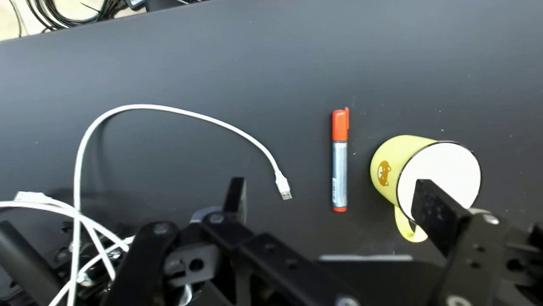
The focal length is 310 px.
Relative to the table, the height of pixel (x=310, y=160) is zero inches.
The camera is fifteen inches above the table.
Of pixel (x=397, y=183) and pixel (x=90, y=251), pixel (x=90, y=251) is lower.
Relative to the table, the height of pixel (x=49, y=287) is three inches.
